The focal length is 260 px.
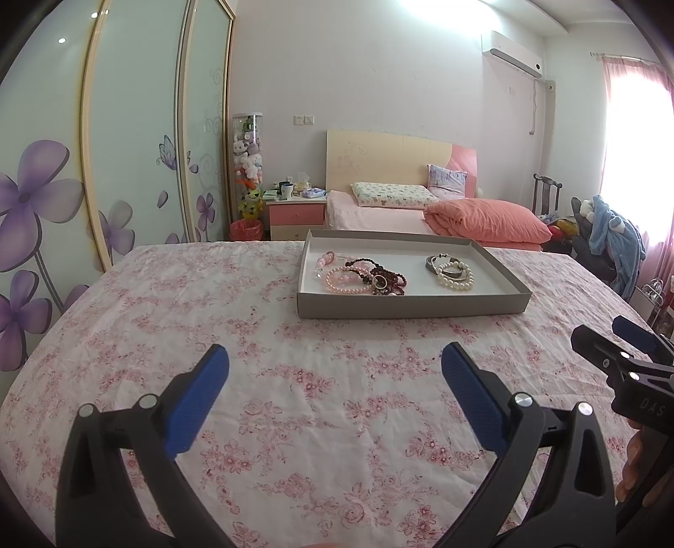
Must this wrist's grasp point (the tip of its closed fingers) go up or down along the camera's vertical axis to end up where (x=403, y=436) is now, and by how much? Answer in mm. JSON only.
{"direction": "down", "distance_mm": 93}

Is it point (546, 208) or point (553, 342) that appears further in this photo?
point (546, 208)

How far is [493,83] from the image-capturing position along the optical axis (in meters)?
1.798

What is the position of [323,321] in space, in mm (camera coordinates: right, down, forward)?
(-14, 54, 296)

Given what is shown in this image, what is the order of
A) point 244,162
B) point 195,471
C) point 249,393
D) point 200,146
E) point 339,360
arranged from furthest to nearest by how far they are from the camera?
point 244,162
point 200,146
point 339,360
point 249,393
point 195,471

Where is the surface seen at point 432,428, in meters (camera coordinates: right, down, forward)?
(0.079, 0.126, 0.175)

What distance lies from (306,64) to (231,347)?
2.403 metres

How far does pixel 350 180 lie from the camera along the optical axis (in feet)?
7.150

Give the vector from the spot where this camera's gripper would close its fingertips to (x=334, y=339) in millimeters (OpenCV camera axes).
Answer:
(-1, 34, 140)

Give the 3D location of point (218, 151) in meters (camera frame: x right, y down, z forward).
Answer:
(-0.971, -1.028, 1.816)

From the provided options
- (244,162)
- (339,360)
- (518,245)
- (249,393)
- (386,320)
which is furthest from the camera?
(244,162)

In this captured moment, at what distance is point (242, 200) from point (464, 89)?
7.939ft

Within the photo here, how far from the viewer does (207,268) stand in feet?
1.292

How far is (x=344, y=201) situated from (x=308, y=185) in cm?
42.2

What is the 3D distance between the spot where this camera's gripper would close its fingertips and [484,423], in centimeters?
8.3

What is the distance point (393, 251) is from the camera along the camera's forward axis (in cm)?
47.1

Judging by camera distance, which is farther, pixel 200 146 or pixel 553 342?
pixel 200 146

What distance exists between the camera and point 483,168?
7.487ft

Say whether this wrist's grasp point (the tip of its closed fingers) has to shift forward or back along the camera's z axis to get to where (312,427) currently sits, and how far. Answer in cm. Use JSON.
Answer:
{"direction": "forward", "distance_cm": 4.8}

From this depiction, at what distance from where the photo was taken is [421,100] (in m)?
1.925

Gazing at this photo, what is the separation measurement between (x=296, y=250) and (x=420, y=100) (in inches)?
91.43

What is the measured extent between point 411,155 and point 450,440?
7.815 ft

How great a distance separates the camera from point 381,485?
135mm

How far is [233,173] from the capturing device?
2.103 m

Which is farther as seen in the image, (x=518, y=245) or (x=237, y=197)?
(x=237, y=197)

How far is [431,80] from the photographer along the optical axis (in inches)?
71.71

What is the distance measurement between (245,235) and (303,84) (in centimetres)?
142.1
